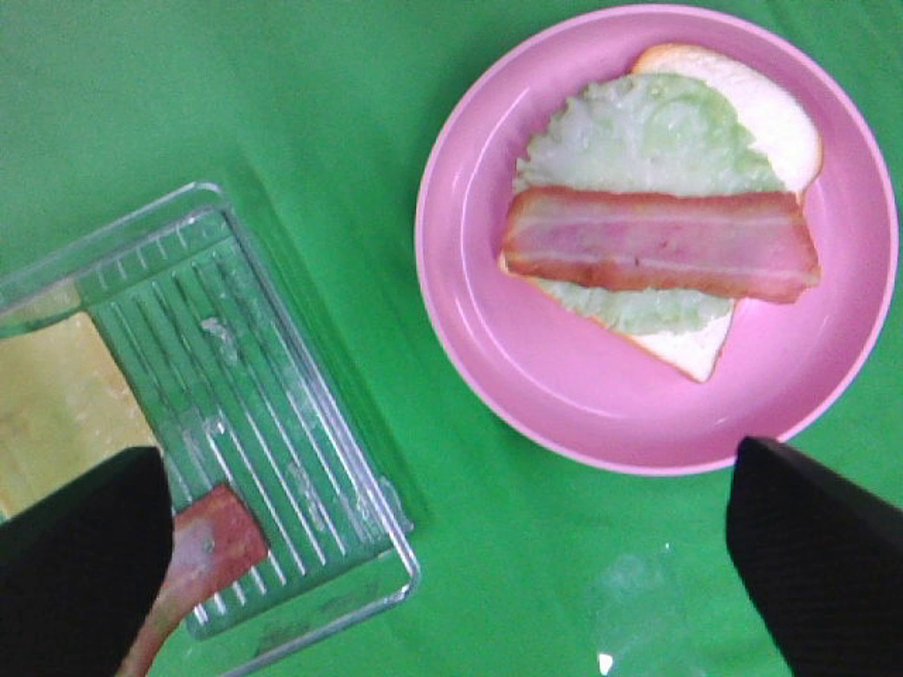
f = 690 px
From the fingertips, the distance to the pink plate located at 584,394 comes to 0.22 metres.
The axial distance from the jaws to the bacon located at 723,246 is 0.19 metres.
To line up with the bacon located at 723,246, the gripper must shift right.
